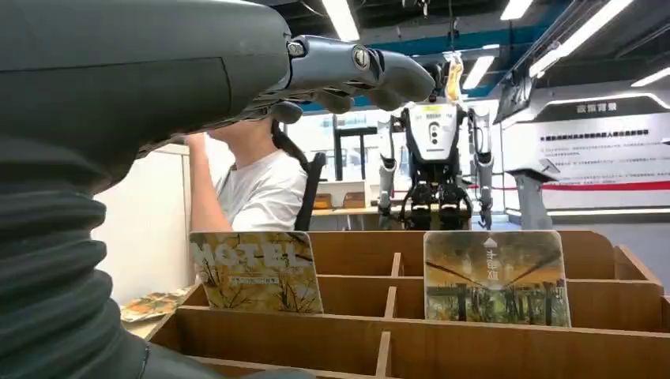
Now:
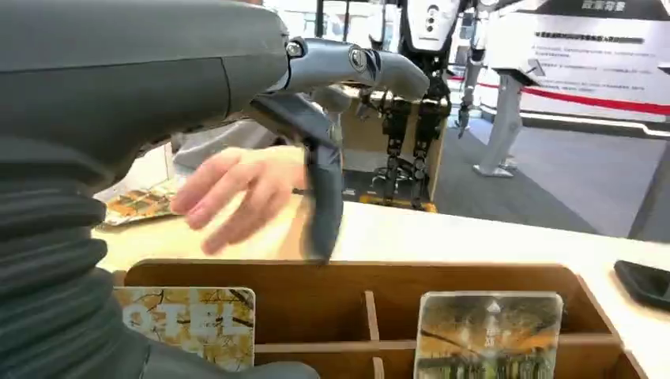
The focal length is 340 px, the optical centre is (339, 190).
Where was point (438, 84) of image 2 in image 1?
[452, 188]
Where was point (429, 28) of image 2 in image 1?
[434, 141]
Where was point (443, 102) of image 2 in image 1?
[462, 205]
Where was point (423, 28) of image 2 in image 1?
[428, 141]
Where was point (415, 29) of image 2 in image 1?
[422, 143]
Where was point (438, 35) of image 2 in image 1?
[442, 145]
